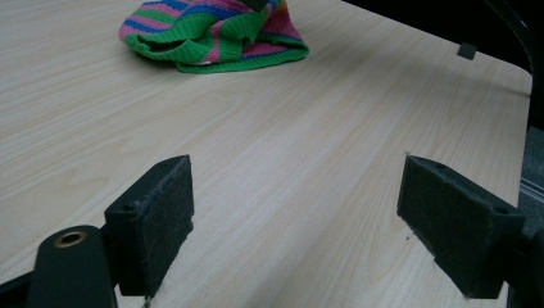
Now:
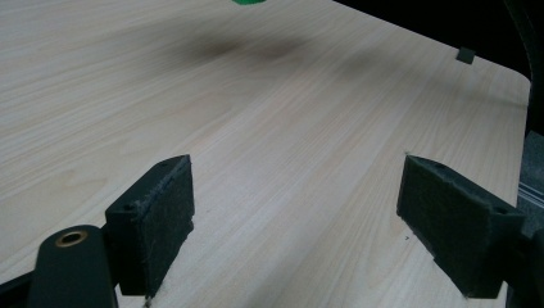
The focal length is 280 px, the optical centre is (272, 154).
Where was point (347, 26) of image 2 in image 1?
[347, 23]
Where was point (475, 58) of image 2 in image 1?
[476, 53]
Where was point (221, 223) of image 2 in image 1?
[222, 221]
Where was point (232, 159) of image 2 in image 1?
[233, 157]
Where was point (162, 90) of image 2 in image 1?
[163, 89]
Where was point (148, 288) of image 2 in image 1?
on the gripper
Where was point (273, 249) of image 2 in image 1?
[275, 246]
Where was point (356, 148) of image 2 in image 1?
[356, 144]
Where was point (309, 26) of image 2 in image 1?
[309, 23]
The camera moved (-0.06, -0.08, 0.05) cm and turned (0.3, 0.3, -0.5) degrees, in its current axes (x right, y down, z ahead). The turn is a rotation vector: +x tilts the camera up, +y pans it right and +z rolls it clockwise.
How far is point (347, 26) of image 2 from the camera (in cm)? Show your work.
In image 1: (347, 23)
Lens distortion: small
Corrected for the turn = (347, 23) rotated by (-0.3, -0.3, 0.5) degrees = (346, 26)
Parallax in x = 346 - 347 = -1 px, too small to triangulate
Depth ~ 40.4 cm
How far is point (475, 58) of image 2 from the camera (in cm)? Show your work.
In image 1: (476, 53)
Lens distortion: small
Corrected for the turn = (476, 53) rotated by (-0.3, -0.3, 0.5) degrees = (474, 57)
Parallax in x = 474 - 475 = -1 px, too small to triangulate
Depth ~ 38.7 cm
